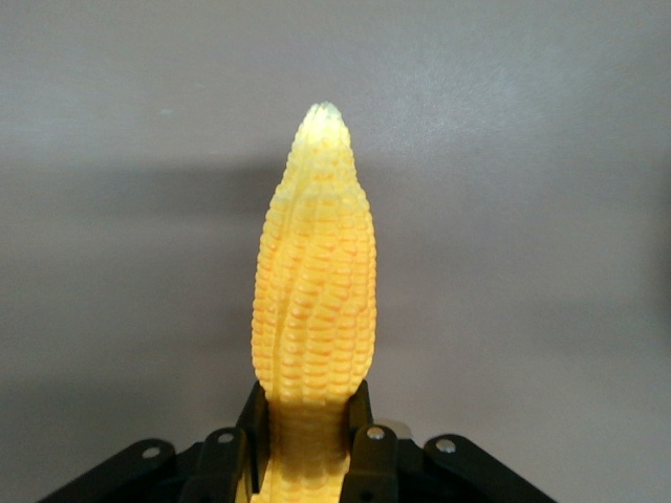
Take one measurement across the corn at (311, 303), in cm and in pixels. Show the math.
Real size ≈ 4.5 cm
Edge pixels: (253, 300), (375, 307)
Size in pixels = √((375 - 253)² + (307 - 300)²) = 122 px
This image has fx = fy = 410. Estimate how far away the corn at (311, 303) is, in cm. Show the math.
Distance from the camera = focal length · real size / size in pixels = 410 · 4.5 / 122 = 15.1 cm
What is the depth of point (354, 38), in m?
0.200
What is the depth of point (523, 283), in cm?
22.9
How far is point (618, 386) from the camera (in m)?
0.243
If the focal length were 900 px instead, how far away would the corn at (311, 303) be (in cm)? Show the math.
Distance from the camera = focal length · real size / size in pixels = 900 · 4.5 / 122 = 33.2 cm
